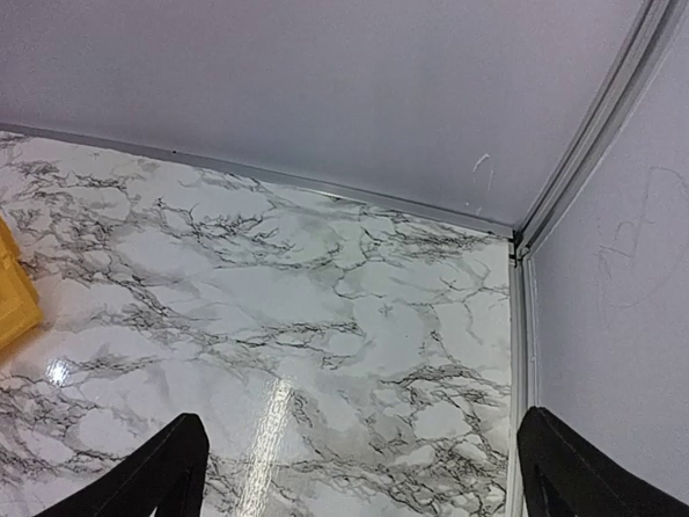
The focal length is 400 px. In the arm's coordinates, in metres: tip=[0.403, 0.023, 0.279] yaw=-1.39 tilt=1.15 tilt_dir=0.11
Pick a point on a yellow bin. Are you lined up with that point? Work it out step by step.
Yellow bin: at (19, 297)
Going straight down, the gripper lands at: (317, 492)
Offset right in the picture: about -0.338 m
Offset up in the picture: about 0.135 m
Picture right, in the arm's axes = (cos(yaw), sin(yaw)) = (cos(-1.39), sin(-1.39)) = (0.180, -0.984)
Picture up, in the arm's axes = (-sin(yaw), cos(yaw)) = (0.984, 0.180)
Move = offset right * picture right + offset up * picture up = -0.338 * (0.180, -0.984) + 0.135 * (0.984, 0.180) = (0.072, 0.357) m
New position = tip + move = (0.403, 0.023) + (0.072, 0.357) = (0.475, 0.380) m
Length of the move = sqrt(0.072^2 + 0.357^2) = 0.364 m
Lined up (within 0.02 m)? 0.364 >= 0.02, so no
